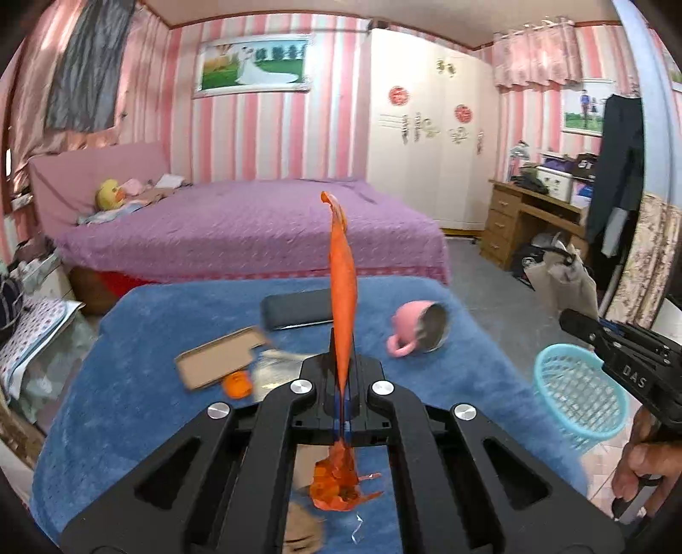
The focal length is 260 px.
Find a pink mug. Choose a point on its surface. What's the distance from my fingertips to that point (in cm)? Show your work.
Where the fingertips would meet: pixel (340, 340), depth ≈ 13.1 cm
Pink mug: pixel (420, 322), depth ≈ 37.4 cm
Ahead = object depth − fingertip depth = 37.4 − 13.1 = 24.3 cm
Right of the fingertips ≈ 11.8 cm
Down from the fingertips ≈ 4.0 cm
Distance = √(ahead² + right² + down²) = √(24.3² + 11.8² + 4.0²) = 27.3 cm
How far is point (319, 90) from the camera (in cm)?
238.1
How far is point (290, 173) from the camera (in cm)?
274.8
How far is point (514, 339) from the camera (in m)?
1.176
